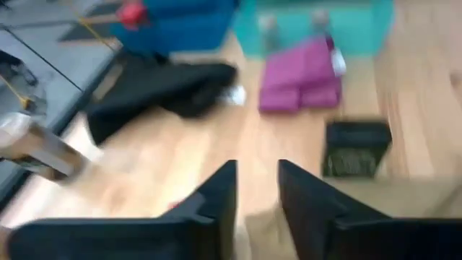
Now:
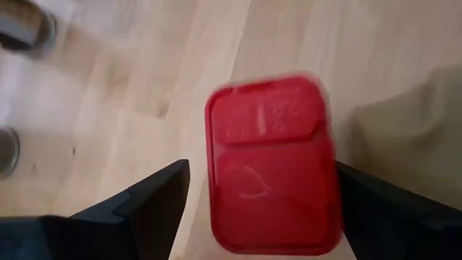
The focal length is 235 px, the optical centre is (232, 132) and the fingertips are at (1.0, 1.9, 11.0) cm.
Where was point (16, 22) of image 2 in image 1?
[63, 163]
